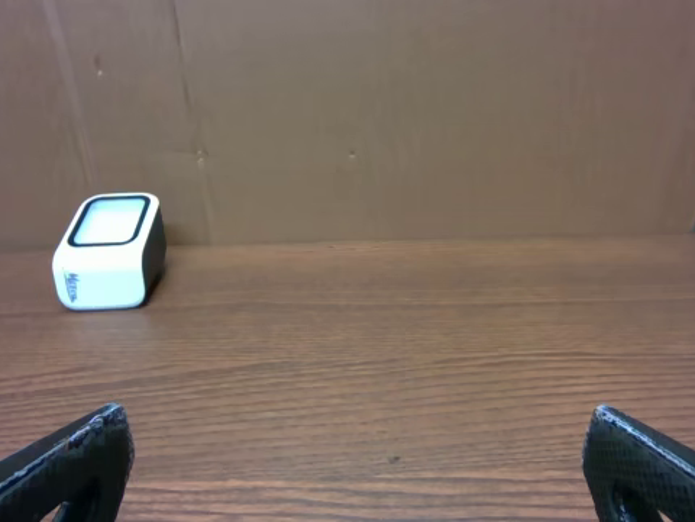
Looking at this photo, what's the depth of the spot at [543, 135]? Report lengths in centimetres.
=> 59.3 cm
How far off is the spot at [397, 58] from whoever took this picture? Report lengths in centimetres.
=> 55.2 cm
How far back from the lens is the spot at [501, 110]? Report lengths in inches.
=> 22.8 in
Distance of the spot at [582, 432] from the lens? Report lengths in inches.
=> 12.9 in
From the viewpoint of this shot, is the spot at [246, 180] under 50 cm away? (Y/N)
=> N
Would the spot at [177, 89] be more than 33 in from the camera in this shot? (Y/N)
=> N
